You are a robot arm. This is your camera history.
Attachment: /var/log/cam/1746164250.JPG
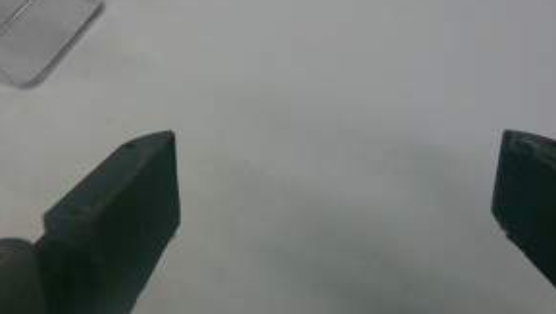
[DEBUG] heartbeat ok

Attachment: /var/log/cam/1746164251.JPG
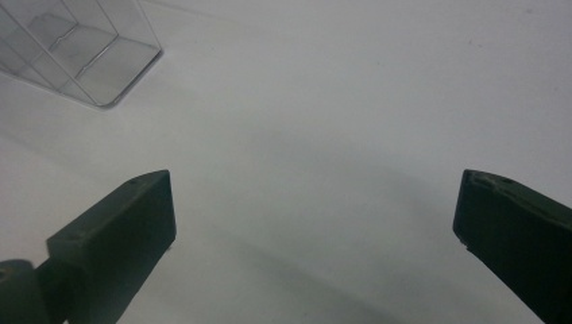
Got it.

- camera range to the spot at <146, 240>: 2.9 in.
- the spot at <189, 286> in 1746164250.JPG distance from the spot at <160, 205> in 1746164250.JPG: 2.3 in.
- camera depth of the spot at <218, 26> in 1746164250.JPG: 7.6 in.
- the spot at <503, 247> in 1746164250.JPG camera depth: 5.1 in.
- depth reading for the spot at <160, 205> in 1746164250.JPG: 3.4 in.
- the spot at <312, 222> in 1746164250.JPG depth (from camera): 5.6 in.
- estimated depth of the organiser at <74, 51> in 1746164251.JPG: 8.4 in.
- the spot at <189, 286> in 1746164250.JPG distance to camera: 5.4 in.
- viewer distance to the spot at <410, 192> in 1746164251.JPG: 5.4 in.
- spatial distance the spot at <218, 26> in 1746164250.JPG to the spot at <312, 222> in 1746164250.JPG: 4.1 in.
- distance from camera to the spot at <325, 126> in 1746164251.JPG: 6.3 in.
